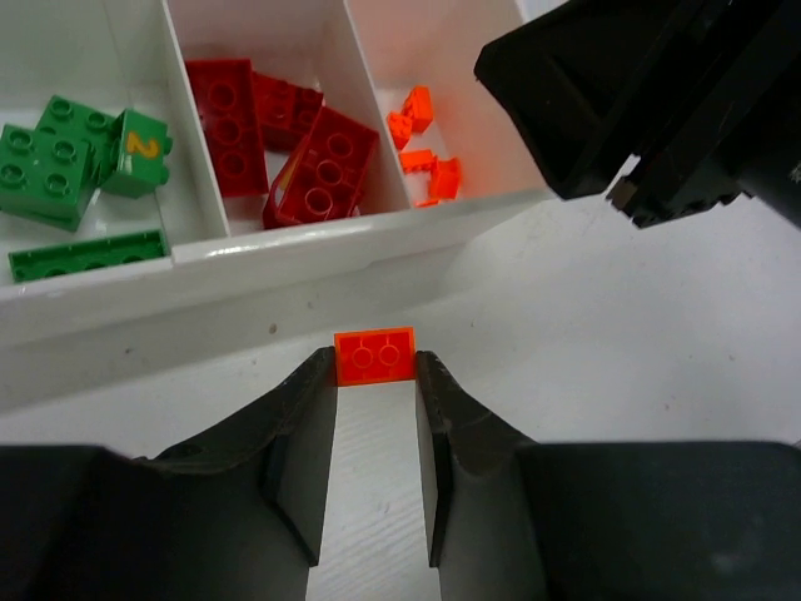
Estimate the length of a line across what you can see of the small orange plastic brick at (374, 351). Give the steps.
Actual size: about 1.6 cm
Opposite edges: (373, 331), (377, 382)
Size in pixels = sqrt((377 - 373)^2 + (382 - 331)^2) = 51 px
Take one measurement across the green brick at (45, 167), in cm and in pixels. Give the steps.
Actual size: about 3.6 cm
Opposite edges: (33, 215), (53, 136)
Size in pixels = sqrt((53 - 33)^2 + (215 - 136)^2) = 81 px
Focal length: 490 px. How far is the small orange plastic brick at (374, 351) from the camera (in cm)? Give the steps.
Distance = focal length * actual size / size in pixels = 490 * 1.6 / 51 = 15.4 cm
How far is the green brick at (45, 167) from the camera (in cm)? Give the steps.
Distance = focal length * actual size / size in pixels = 490 * 3.6 / 81 = 21.8 cm
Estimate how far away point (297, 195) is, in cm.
22.7
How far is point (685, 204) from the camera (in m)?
0.140
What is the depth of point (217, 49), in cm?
25.4
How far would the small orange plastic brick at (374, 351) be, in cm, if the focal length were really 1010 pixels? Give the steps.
Distance = focal length * actual size / size in pixels = 1010 * 1.6 / 51 = 31.7 cm
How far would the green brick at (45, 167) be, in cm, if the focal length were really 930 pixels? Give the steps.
Distance = focal length * actual size / size in pixels = 930 * 3.6 / 81 = 41.3 cm
